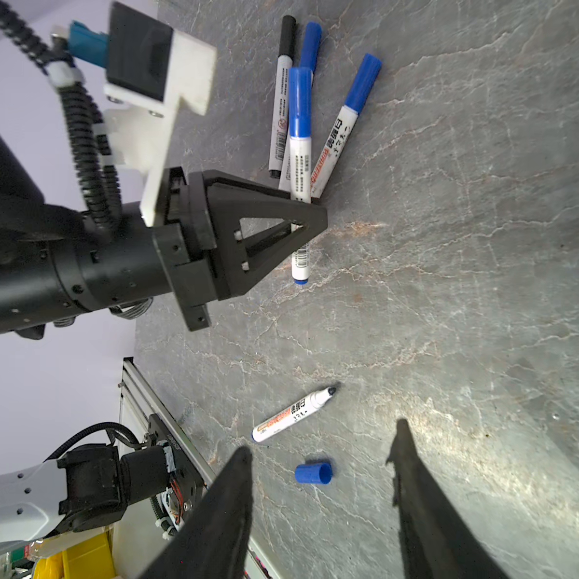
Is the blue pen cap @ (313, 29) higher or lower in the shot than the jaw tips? higher
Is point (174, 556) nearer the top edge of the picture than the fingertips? no
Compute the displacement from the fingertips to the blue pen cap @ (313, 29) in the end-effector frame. left by 0 inches; up by 6 inches; forward by 11 inches
